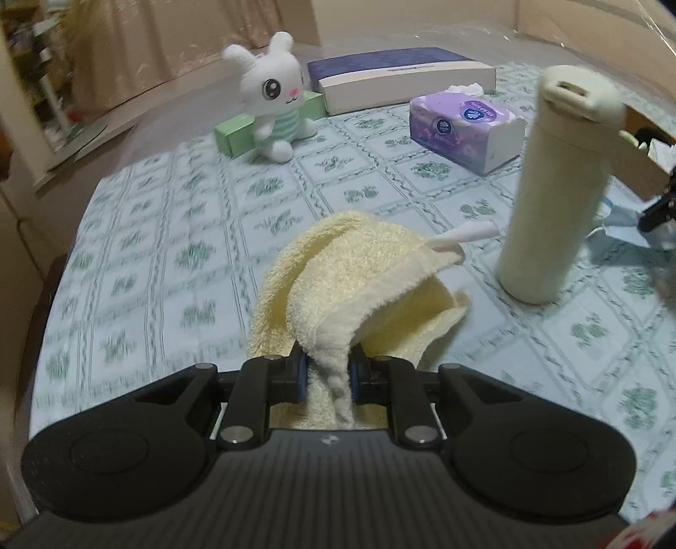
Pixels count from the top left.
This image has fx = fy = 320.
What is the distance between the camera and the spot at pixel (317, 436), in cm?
6.1 centimetres.
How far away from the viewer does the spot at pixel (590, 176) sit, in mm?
135 millimetres.
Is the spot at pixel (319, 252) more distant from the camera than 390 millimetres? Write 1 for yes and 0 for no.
0
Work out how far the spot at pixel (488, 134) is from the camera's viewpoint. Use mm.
299 millimetres.
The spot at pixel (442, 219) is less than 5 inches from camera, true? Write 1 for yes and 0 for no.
0
